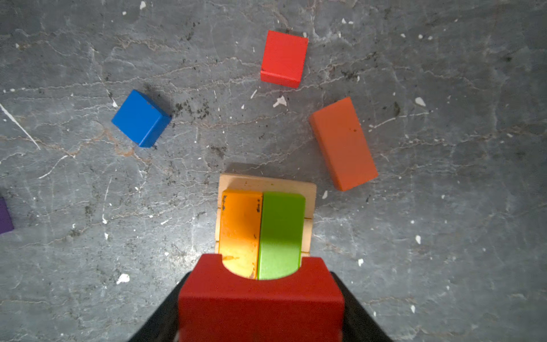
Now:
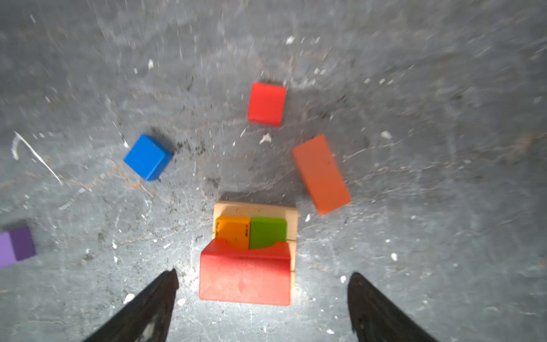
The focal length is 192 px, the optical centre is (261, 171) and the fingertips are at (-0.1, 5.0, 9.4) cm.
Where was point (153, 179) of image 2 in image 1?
[147, 145]
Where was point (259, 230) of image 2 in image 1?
[273, 206]
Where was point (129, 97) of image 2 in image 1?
[117, 46]
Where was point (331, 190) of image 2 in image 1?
[355, 163]
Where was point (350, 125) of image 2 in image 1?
[380, 89]
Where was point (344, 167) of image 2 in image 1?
[370, 137]
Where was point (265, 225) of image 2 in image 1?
[279, 201]
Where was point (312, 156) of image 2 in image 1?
[335, 122]
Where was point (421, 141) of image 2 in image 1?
[459, 110]
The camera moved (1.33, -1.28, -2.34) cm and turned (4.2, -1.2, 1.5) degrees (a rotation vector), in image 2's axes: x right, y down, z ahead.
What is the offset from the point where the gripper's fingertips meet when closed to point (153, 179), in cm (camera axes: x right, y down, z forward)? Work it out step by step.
Same point in image 1: (147, 145)
Lens distortion: small, but non-square pixels can throw off triangulation
Estimated depth ≈ 18.1 cm
Right of the camera = (x - centre x) * depth / focal length = (153 - 261) * 18.1 / 192 = -10.2 cm
Down from the camera = (y - centre y) * depth / focal length = (179 - 171) * 18.1 / 192 = 0.8 cm
From the fingertips = (right, down, depth) - fingertips = (-10.2, 0.8, 18.1) - (-0.1, 5.0, 9.4) = (-10.1, -4.2, 8.7) cm
Between the fingers? no
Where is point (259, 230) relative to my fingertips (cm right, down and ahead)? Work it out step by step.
Same point in image 1: (273, 206)
Lens distortion: small
Corrected for the turn = (273, 206) rotated by (-4.2, 1.2, -1.5) degrees = (278, 220)
Disparity in x = 278 - 259 = 19 px
Pixels from centre = 278 - 261 = 17 px
Depth = (focal length * move right - pixels from centre * move ahead) / disparity = (192 * 1.33 - 17 * (-2.34)) / 19 = (255.36 - (-39.78)) / 19 = 295.14 / 19 = 15.5 cm
Right of the camera ≈ -0.2 cm
Down from the camera ≈ 4.5 cm
From the fingertips = (right, down, depth) - fingertips = (-0.2, 4.5, 15.5) - (-0.1, 5.0, 9.4) = (-0.1, -0.5, 6.1) cm
Between the fingers? no
